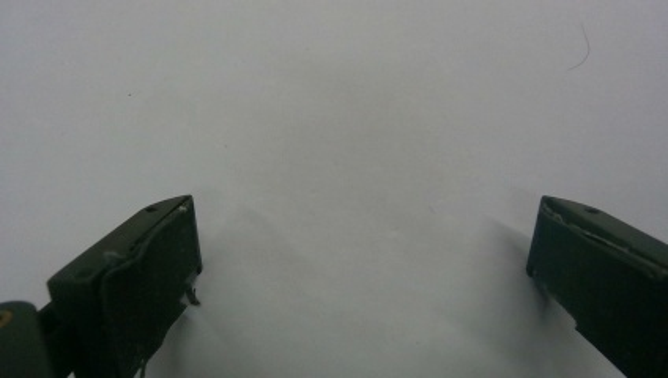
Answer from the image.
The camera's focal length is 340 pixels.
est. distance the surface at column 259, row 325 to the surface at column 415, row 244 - 0.051 meters.
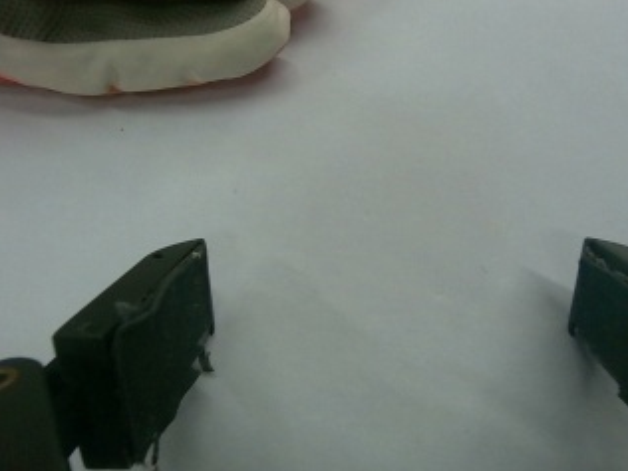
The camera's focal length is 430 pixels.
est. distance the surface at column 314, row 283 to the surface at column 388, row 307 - 0.020 meters.
